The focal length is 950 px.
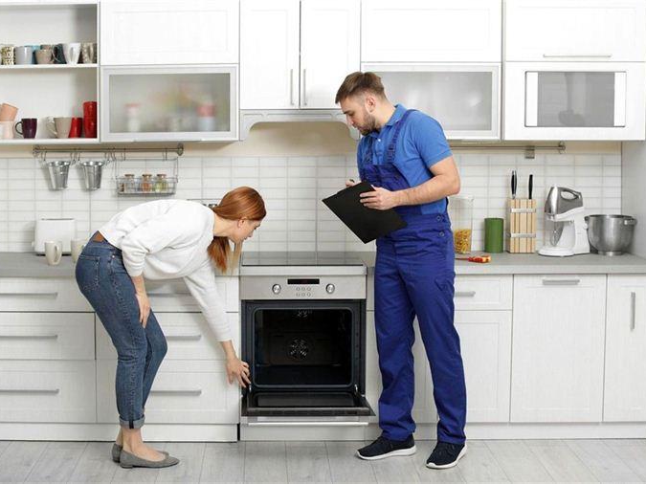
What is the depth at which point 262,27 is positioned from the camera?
410cm

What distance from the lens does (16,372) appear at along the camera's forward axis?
3.97 m

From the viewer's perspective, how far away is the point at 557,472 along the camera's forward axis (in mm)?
3656

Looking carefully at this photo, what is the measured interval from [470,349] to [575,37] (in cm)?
143

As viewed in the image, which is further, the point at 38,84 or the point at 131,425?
the point at 38,84

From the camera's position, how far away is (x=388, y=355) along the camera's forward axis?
377 centimetres

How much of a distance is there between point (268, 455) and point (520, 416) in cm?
108

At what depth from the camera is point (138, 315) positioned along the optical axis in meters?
3.50

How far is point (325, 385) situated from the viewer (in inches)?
157

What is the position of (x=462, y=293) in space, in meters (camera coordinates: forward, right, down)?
(3.94, 0.58, 0.21)

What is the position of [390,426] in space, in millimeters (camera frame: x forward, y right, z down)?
(3826, 273, 741)

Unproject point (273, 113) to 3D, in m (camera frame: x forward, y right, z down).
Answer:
(4.13, -0.22, -0.56)

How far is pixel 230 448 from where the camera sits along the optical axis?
3.93 m

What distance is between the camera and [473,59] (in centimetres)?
412

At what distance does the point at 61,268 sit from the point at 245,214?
0.90 metres

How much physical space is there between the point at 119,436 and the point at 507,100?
2.15 m

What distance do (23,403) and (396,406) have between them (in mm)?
1555

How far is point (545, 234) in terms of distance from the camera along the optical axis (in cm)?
455

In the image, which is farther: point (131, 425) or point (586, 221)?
point (586, 221)

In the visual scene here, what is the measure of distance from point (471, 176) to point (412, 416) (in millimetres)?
1218
